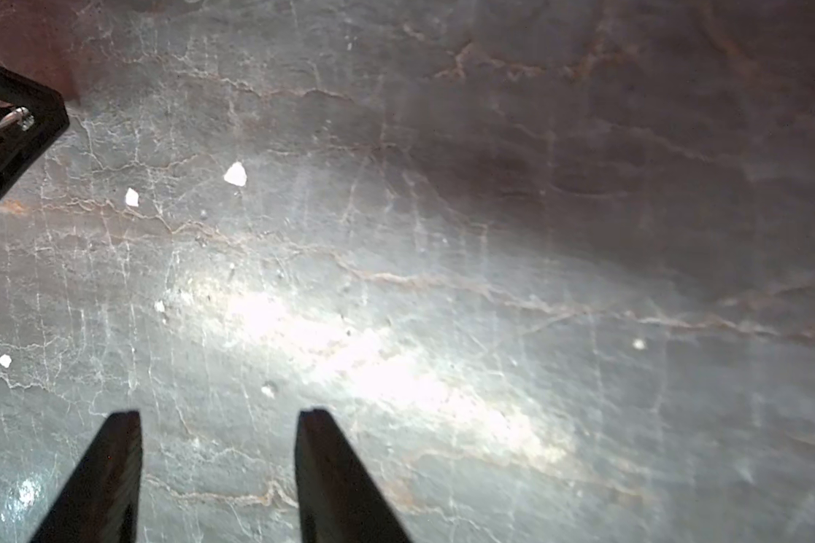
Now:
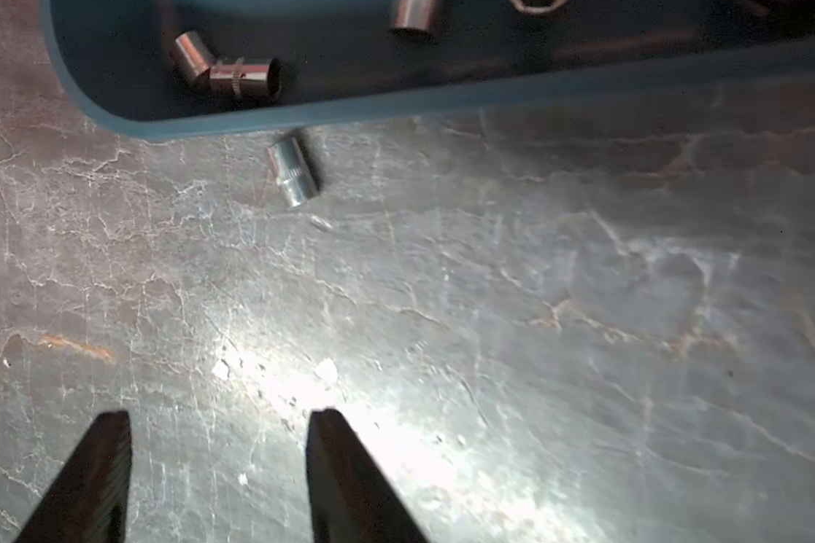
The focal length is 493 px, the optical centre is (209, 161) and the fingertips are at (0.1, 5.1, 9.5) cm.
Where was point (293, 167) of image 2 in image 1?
out of view
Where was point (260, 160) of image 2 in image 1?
out of view
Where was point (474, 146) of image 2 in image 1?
out of view
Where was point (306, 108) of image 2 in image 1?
out of view
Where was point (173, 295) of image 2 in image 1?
[79, 128]
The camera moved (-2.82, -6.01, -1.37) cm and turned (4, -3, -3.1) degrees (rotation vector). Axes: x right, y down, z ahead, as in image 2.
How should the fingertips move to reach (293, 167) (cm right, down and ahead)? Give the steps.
Match in image 1: out of view, so can't triangulate
Depth ≈ 19.1 cm
Right of the camera = (x − centre x) × depth / focal length = (293 − 209) × 19.1 / 493 = 3.3 cm
Down from the camera = (y − centre y) × depth / focal length = (167 − 161) × 19.1 / 493 = 0.2 cm
Offset = (right, down, depth) − fingertips = (3.3, 0.2, 19.1) − (0.1, 5.1, 9.5) = (3.2, -4.9, 9.6) cm
Between the fingers? no
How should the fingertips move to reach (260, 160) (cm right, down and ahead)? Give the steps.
Match in image 1: out of view, so can't triangulate
Depth ≈ 21.0 cm
Right of the camera = (x − centre x) × depth / focal length = (260 − 209) × 21.0 / 493 = 2.2 cm
Down from the camera = (y − centre y) × depth / focal length = (160 − 161) × 21.0 / 493 = 0.0 cm
Offset = (right, down, depth) − fingertips = (2.2, 0.0, 21.0) − (0.1, 5.1, 9.5) = (2.1, -5.1, 11.5) cm
Between the fingers? no
